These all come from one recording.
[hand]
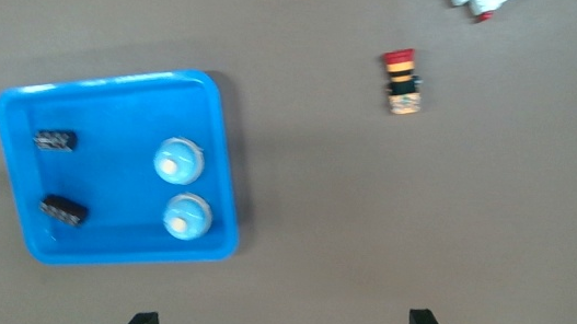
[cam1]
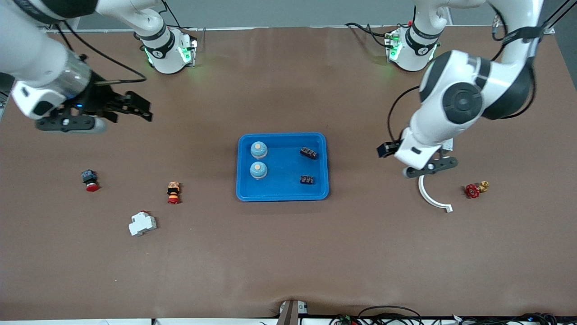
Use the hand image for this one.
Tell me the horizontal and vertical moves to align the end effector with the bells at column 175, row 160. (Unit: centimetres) left 16.6 cm and up 2.0 cm
